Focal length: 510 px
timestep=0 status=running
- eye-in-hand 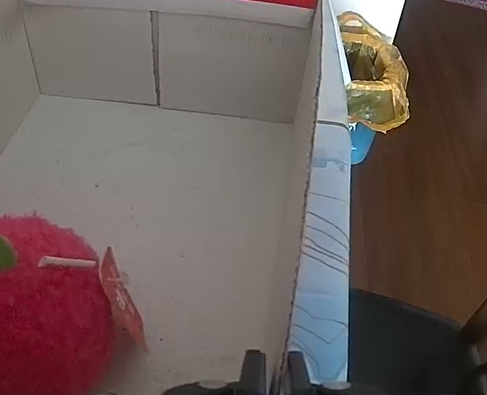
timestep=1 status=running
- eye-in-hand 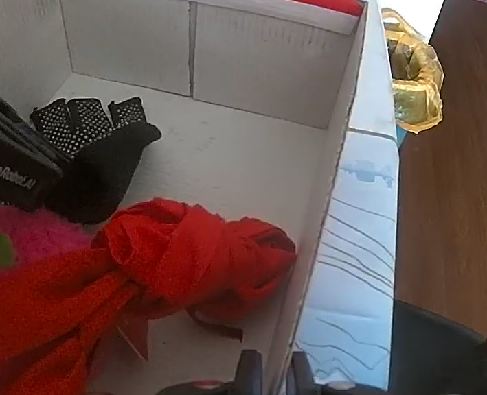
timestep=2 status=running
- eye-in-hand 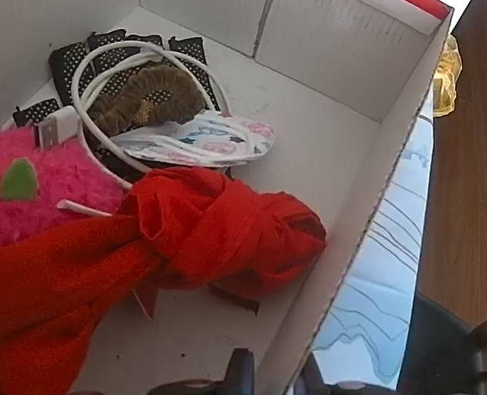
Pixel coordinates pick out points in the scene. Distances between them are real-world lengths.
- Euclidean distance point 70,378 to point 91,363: 4 cm
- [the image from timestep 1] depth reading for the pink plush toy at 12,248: 20 cm
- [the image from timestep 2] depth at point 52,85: 31 cm
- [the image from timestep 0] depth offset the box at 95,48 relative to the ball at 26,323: 16 cm
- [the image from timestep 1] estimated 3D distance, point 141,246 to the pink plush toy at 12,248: 6 cm
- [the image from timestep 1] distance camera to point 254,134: 34 cm
